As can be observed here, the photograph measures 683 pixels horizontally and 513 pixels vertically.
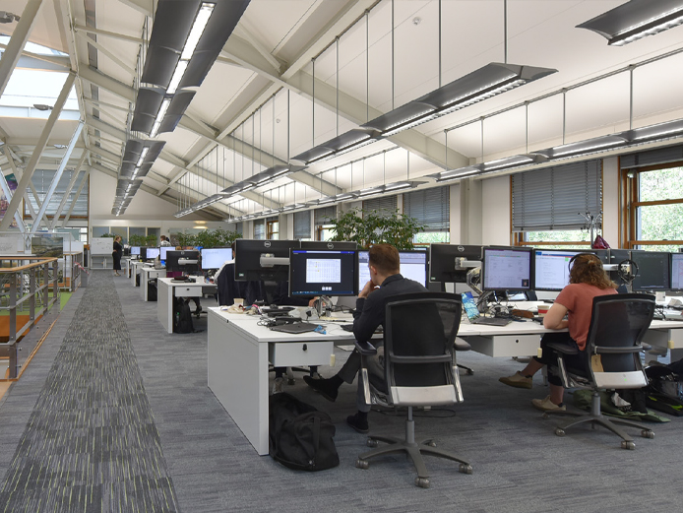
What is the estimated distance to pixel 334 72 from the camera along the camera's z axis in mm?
8539

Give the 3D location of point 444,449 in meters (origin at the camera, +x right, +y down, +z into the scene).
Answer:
(0.60, 1.13, 2.90)

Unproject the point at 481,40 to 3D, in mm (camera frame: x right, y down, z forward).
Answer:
(1855, -2851, 6574)

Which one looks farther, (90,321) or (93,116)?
(93,116)

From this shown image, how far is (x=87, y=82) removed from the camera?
12828 mm

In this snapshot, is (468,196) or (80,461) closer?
(80,461)

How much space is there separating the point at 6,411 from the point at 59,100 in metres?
9.03

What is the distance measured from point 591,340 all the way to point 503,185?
8.21m

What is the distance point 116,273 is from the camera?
2019 centimetres

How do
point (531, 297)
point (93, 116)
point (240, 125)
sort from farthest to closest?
point (93, 116), point (240, 125), point (531, 297)

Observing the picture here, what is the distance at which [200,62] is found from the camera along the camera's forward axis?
16.1 feet

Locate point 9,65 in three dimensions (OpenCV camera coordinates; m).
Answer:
(-4.87, -2.80, 7.29)

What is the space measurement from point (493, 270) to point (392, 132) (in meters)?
2.70

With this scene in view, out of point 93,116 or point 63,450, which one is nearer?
point 63,450

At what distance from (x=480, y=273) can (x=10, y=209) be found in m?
10.1

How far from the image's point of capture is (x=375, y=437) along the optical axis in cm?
302

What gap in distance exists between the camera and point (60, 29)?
891cm

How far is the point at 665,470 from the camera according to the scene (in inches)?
109

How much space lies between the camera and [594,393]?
339cm

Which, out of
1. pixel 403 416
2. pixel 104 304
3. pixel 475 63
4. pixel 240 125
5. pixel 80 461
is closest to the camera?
pixel 80 461

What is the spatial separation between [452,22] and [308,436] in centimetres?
556

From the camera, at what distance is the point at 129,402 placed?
12.9ft

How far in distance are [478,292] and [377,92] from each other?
5500 mm
